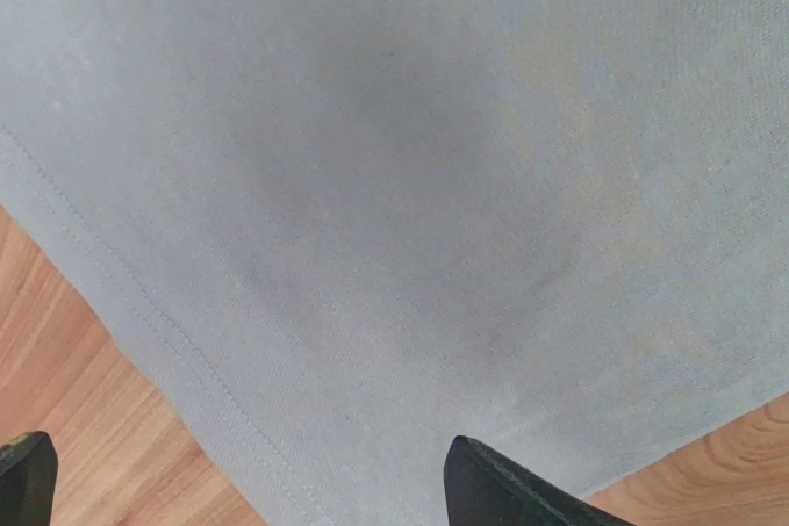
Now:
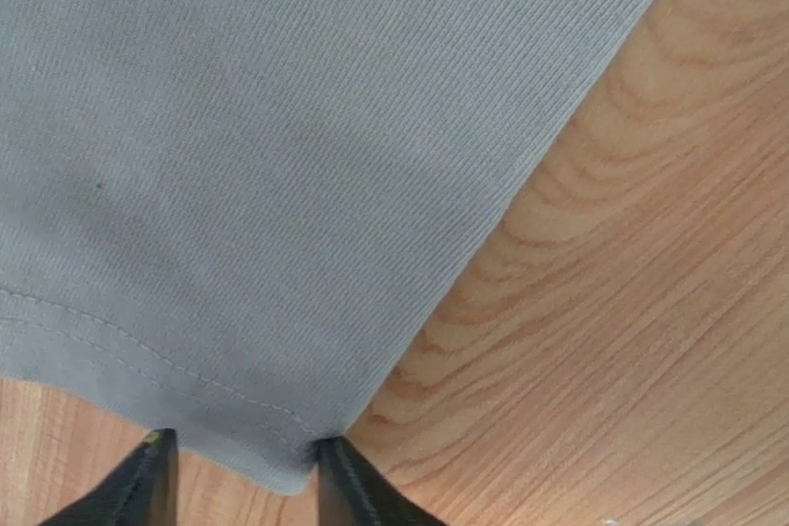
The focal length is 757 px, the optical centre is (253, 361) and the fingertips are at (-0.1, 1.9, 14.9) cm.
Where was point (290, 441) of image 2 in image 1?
out of view
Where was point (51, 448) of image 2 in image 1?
[202, 522]
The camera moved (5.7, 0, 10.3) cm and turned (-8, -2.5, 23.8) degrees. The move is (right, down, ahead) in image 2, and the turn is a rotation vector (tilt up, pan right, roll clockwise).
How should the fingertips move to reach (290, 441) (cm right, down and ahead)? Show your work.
In image 1: out of view, so can't triangulate
Depth ≈ 14.8 cm
Right of the camera = (x − centre x) × depth / focal length = (290 − 253) × 14.8 / 757 = 0.7 cm
Down from the camera = (y − centre y) × depth / focal length = (441 − 361) × 14.8 / 757 = 1.6 cm
Offset = (right, down, depth) − fingertips = (0.7, 1.6, 14.8) − (-0.1, 1.9, 14.9) = (0.8, -0.3, -0.1) cm
Between the fingers? yes
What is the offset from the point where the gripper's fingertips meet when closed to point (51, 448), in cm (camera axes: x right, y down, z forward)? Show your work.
In image 1: (202, 522)
Lens distortion: small
Corrected for the turn = (202, 522) rotated by (8, 2.5, -23.8) degrees = (281, 417)
Shift in x = 281 − 51 = 230 px
Pixels from centre = 281 − 253 = 28 px
Depth = (focal length × move right − pixels from centre × move ahead) / shift = (757 × 5.7 − 28 × 10.3) / 230 = (4314.9 − 288.4) / 230 = 4026.5 / 230 = 17.5 cm
Right of the camera = (x − centre x) × depth / focal length = (51 − 253) × 17.5 / 757 = -4.7 cm
Down from the camera = (y − centre y) × depth / focal length = (448 − 361) × 17.5 / 757 = 2.0 cm
Offset = (right, down, depth) − fingertips = (-4.7, 2.0, 17.5) − (-0.1, 1.9, 14.9) = (-4.6, 0.1, 2.6) cm
Between the fingers? no
